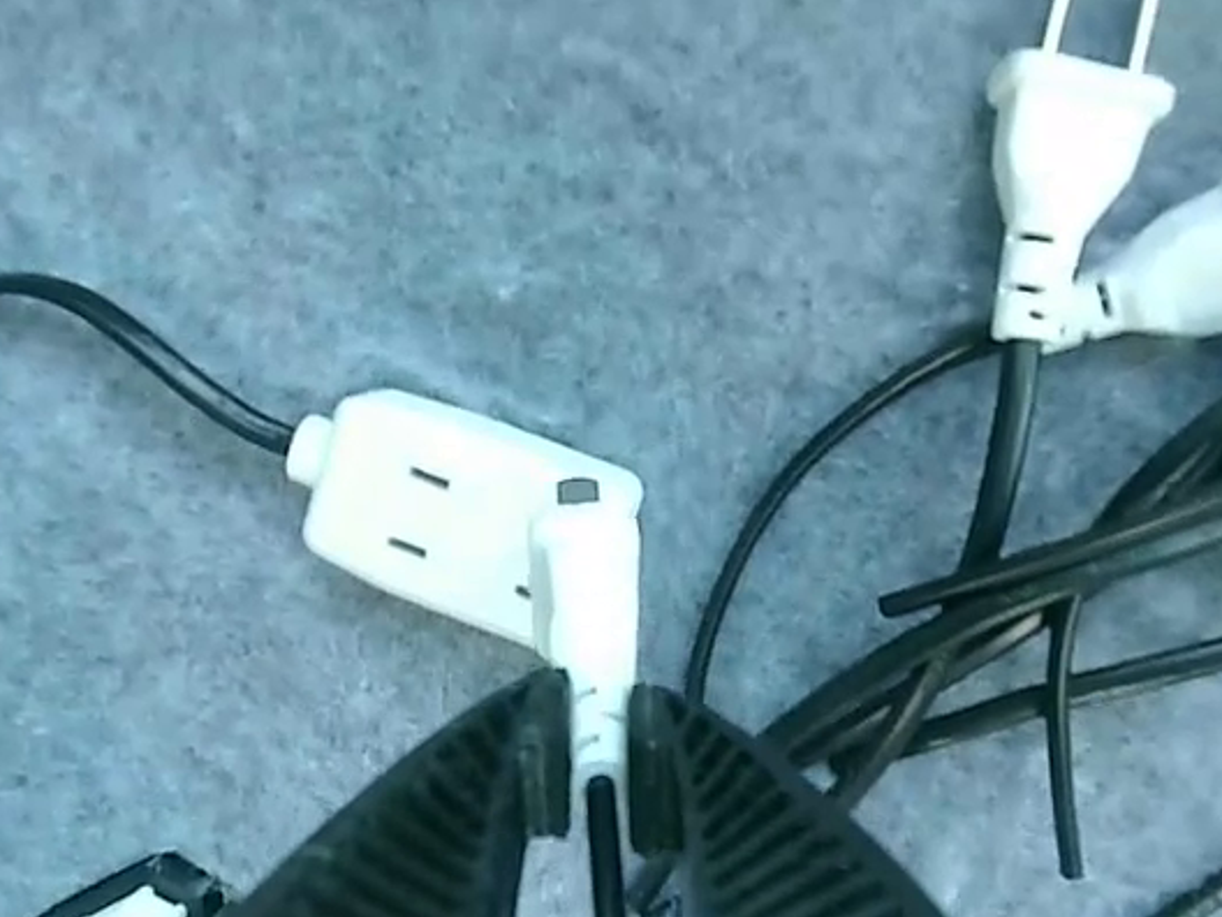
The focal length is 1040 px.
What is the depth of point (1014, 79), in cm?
15.0
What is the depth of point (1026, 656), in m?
0.177
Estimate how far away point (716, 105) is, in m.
0.166
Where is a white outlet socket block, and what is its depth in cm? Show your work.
Location: (427, 489)
Endpoints: (417, 603), (487, 416)
Span in pixels = √((487 - 417)² + (603 - 416)²) = 200 px
Physical span ≈ 3.3 cm
Distance = focal length × physical span / span in pixels = 1040 × 3.3 / 200 = 17.2 cm
